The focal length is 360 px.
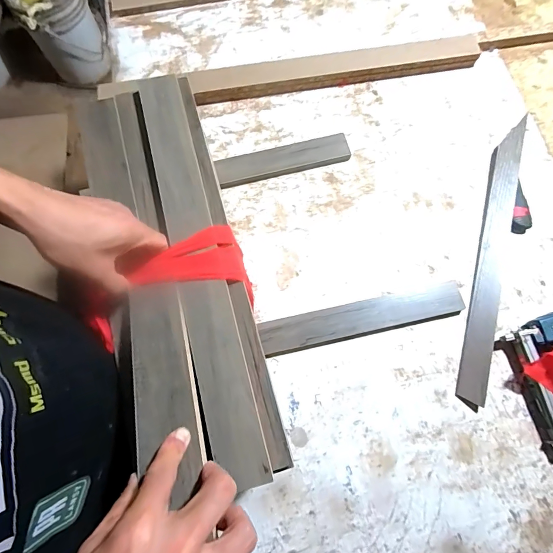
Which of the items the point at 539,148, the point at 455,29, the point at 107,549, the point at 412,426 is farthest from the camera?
the point at 455,29

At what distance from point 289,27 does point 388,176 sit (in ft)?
1.354

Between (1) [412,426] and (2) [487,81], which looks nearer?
(1) [412,426]

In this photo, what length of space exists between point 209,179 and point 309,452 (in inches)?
16.14

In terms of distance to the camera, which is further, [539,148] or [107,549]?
[539,148]

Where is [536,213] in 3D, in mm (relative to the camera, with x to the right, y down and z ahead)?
(455, -110, 626)

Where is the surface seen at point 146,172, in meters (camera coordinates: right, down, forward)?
(-0.163, -0.131, 0.448)

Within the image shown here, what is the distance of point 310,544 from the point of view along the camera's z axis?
0.493 metres

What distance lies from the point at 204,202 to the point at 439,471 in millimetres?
500

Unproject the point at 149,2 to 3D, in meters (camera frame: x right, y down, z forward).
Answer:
(-0.277, -0.600, 0.782)

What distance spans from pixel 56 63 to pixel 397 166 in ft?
5.575

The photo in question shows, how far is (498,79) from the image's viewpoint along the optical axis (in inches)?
28.63

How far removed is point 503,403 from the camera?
54.8 centimetres

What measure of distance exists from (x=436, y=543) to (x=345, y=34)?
3.056 feet

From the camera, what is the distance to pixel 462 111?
708 millimetres

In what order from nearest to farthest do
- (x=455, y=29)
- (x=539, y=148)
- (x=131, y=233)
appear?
(x=131, y=233), (x=539, y=148), (x=455, y=29)

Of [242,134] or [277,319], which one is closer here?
[277,319]

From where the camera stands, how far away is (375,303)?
1.903ft

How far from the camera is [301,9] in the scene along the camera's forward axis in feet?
2.586

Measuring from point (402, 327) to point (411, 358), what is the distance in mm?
51

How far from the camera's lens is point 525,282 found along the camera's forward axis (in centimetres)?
60.4

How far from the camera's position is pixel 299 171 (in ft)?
2.202

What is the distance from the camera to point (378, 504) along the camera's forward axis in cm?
50.7
